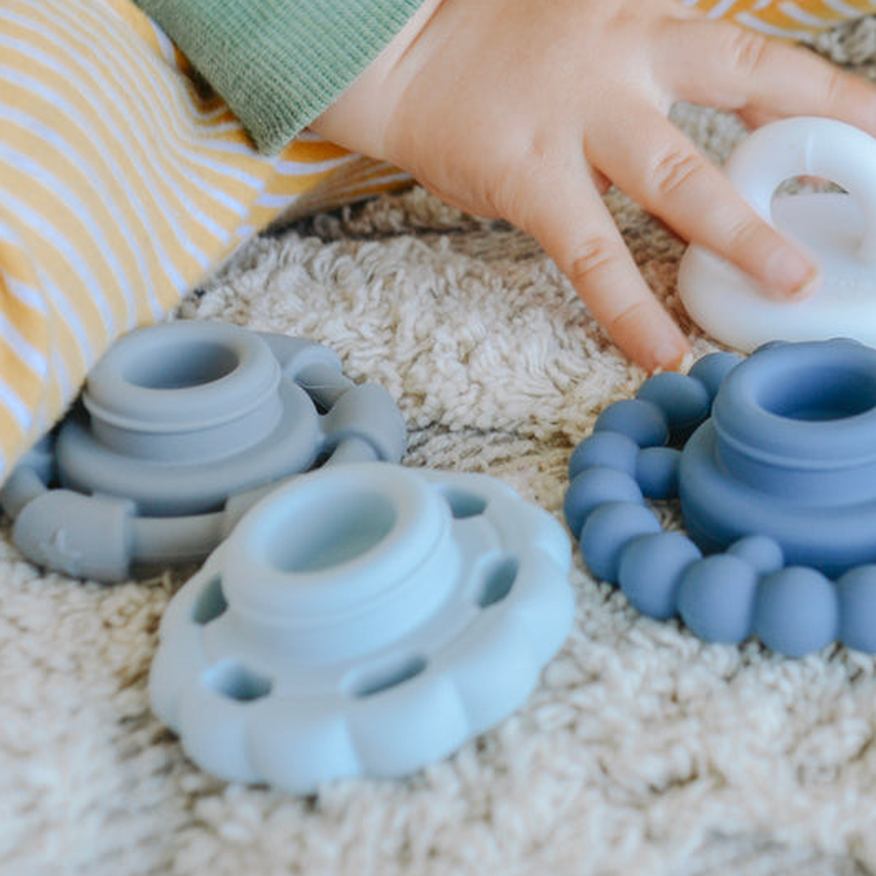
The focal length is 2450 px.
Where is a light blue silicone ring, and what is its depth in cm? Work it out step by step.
Position in the image: (362, 626)
Edge pixels: (154, 708), (566, 543)
Span in the image = √((566 − 154)² + (708 − 543)²) = 444 px
Real span ≈ 7.4 cm
Distance from the camera = focal length × real span ÷ span in the image = 2450 × 7.4 ÷ 444 = 40.8 cm
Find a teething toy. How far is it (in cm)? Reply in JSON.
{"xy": [822, 497], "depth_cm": 43.2}
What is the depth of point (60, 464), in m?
0.473
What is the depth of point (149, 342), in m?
0.487
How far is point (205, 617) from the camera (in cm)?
42.7
